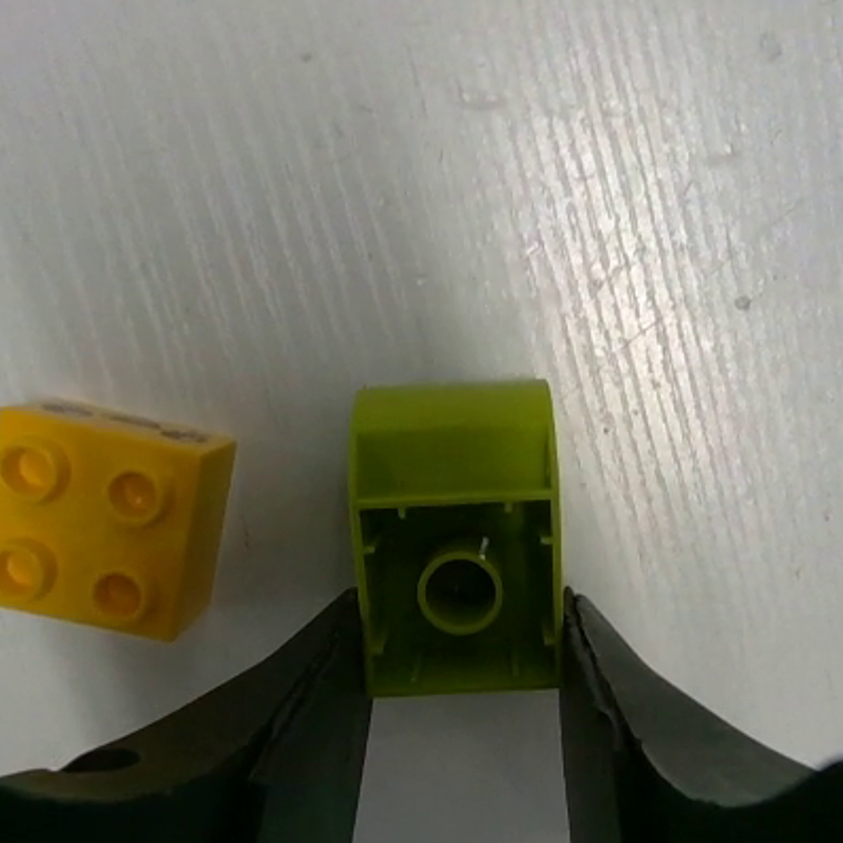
Question: Which direction, right or left, should a viewer glance to move from the orange-yellow lego at column 104, row 503 over to the dark green lego at column 452, row 460 in this picture?
Answer: Right.

Question: If a person has spotted the dark green lego at column 452, row 460, is looking rightward in the picture the right advice for finding the orange-yellow lego at column 104, row 503?
Answer: No.

